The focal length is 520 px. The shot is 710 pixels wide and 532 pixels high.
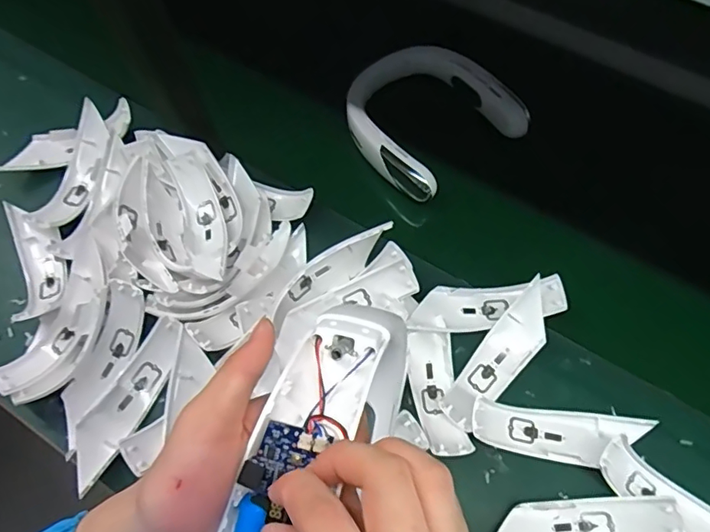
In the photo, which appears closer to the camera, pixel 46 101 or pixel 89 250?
pixel 89 250

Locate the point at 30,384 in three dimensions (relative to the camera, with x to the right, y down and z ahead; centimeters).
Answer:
(-33.4, 12.2, 53.4)

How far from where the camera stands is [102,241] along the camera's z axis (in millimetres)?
598

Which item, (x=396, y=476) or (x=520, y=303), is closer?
(x=396, y=476)

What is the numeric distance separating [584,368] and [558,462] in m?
0.108

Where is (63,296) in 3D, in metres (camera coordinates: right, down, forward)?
(-0.326, 0.035, 0.583)

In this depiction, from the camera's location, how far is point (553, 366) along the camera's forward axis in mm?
577

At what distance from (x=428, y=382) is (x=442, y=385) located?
18 mm

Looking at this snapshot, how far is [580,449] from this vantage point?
53.1 centimetres

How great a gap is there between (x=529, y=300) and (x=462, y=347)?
0.298 ft

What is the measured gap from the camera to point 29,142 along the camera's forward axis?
2.318 feet

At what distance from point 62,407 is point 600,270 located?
2.646ft

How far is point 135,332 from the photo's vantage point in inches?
23.10

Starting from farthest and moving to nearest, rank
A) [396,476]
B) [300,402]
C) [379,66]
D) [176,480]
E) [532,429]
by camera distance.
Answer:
[379,66], [532,429], [300,402], [176,480], [396,476]

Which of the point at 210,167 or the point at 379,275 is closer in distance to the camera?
the point at 379,275

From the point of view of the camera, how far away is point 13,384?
1.787 feet

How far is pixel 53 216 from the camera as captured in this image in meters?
0.642

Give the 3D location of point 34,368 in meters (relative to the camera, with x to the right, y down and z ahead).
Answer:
(-0.342, 0.109, 0.556)

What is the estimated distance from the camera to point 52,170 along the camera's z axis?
69.2cm

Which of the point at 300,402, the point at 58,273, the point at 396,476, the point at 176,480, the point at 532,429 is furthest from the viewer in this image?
the point at 58,273

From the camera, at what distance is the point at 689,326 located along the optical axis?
30.07 inches

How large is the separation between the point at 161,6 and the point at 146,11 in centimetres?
3.1

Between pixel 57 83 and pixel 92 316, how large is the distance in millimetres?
416
